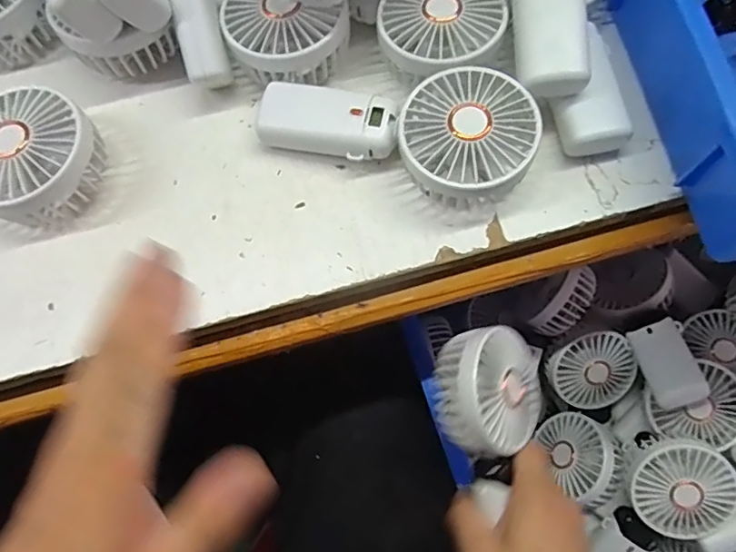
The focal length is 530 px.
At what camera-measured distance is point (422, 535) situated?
42.9 cm

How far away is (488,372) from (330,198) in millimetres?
160

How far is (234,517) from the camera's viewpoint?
20.7 cm

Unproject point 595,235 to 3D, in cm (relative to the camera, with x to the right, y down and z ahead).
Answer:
(15.6, -2.8, 36.1)

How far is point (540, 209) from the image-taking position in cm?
35.5

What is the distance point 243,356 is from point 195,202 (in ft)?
0.36

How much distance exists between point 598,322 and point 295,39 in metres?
0.42

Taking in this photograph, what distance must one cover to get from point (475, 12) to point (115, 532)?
14.07 inches

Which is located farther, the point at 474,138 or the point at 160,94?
the point at 160,94

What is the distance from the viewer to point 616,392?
1.816 ft

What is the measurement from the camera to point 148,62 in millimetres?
384

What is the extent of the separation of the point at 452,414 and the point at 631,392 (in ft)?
1.02

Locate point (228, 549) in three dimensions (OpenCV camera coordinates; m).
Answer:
(-0.055, 0.108, 0.208)

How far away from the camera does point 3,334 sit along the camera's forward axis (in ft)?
1.08

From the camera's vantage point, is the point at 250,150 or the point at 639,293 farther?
the point at 639,293

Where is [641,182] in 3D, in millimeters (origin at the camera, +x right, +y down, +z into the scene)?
(187, -64, 361)

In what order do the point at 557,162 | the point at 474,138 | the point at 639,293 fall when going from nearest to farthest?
the point at 474,138
the point at 557,162
the point at 639,293

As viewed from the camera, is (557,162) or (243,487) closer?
(243,487)

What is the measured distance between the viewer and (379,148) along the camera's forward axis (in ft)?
1.13

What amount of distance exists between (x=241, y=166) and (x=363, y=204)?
0.299ft

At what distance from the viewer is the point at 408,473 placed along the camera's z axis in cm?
45.9

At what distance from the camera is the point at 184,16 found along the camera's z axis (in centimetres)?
33.9

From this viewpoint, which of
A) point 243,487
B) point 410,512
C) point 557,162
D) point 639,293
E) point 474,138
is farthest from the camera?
point 639,293
